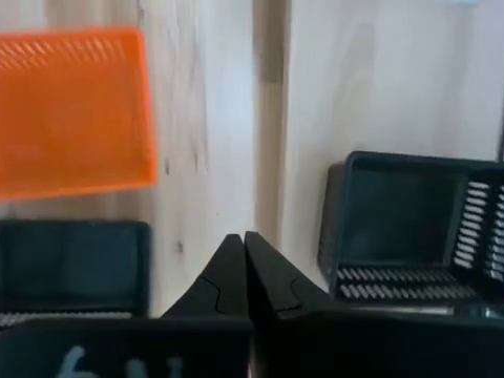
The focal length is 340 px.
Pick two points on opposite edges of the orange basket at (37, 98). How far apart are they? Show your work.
Physical span ≈ 11.9 cm
Opposite edges: (28, 33), (43, 196)
Span in the image = √((43 − 28)² + (196 − 33)²) = 164 px
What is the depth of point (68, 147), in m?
0.296
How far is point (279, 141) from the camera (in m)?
0.318
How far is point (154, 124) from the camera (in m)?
0.302
